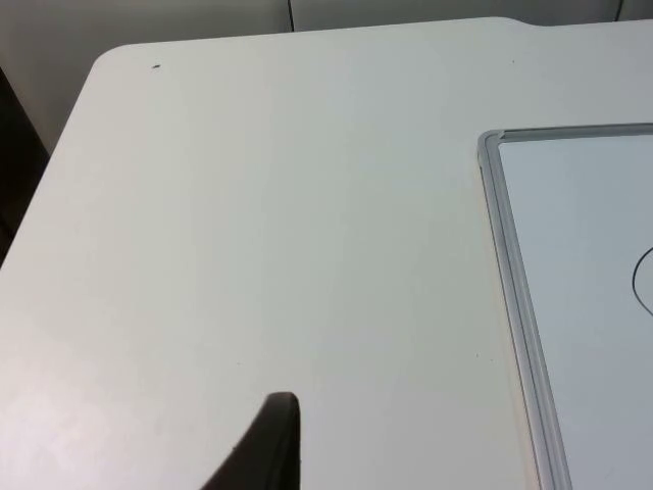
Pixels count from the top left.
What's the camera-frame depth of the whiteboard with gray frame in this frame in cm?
51.4

